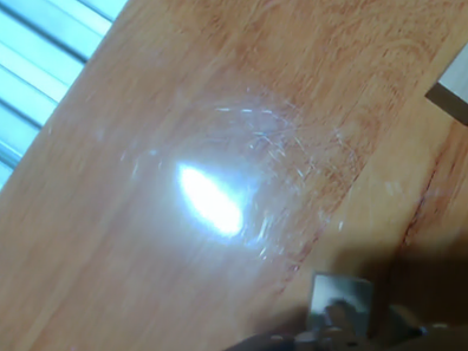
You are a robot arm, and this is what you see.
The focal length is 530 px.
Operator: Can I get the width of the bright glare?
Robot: The width of the bright glare is 0.019 metres.
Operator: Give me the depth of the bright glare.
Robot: The range from the camera to the bright glare is 0.304 metres.
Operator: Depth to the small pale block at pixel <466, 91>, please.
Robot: By my estimate, the small pale block at pixel <466, 91> is 0.276 metres from the camera.
